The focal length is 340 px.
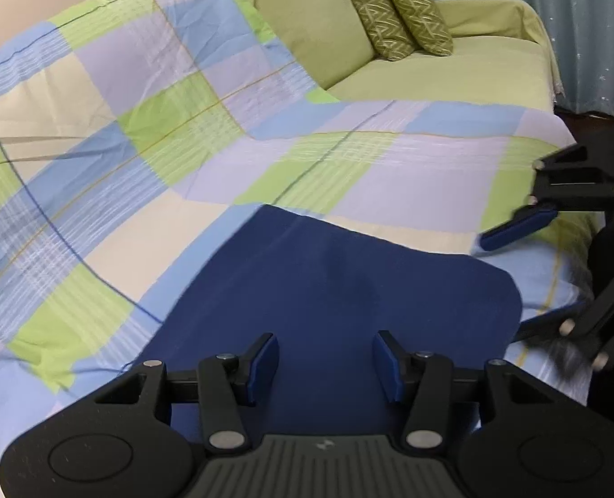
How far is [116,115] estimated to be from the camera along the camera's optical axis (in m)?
0.417

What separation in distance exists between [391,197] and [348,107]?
292 mm

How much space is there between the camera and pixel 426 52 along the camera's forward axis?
2.865 ft

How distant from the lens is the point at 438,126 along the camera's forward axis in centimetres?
38.6

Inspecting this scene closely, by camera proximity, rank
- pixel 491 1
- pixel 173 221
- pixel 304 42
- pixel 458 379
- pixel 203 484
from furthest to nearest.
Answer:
pixel 491 1, pixel 304 42, pixel 173 221, pixel 458 379, pixel 203 484

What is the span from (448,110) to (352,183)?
0.670ft

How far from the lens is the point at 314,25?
691 millimetres

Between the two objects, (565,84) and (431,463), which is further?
(565,84)

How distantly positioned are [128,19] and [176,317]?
49.7cm

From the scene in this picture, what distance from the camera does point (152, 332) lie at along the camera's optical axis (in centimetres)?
28.3

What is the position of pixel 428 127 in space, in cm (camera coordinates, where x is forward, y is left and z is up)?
(39.3, -15.3, 15.8)

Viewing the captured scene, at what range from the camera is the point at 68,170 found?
37.4 cm

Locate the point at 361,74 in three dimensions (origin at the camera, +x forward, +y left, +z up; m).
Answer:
(0.823, -0.139, 0.476)

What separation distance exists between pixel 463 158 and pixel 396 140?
98 millimetres

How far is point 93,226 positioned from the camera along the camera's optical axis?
402mm

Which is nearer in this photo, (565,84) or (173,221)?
(173,221)

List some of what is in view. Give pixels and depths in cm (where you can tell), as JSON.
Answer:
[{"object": "garment", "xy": [327, 294]}, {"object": "plain green cover", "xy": [440, 70], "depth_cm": 70.4}]

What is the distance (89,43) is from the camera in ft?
1.192
